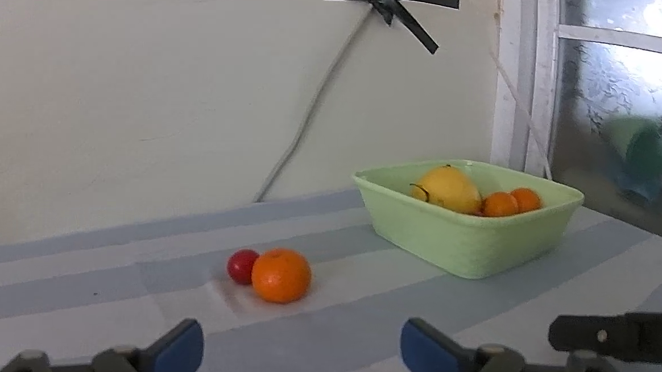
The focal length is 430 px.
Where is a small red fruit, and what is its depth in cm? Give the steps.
Pixel: (243, 265)
Edges: (235, 283), (245, 248)
Apparent size = √((245 − 235)² + (283 − 248)²) = 36 px
Actual size ≈ 2.5 cm
Depth = focal length × actual size ÷ apparent size = 430 × 2.5 ÷ 36 = 29.9 cm
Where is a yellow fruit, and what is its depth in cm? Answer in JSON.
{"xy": [449, 190], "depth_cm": 34.3}
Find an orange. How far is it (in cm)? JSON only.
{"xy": [281, 276], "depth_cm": 26.1}
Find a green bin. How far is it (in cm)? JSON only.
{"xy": [469, 247], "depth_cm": 27.9}
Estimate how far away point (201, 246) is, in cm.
36.3
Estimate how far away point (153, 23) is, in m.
0.38
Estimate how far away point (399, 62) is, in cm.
53.3
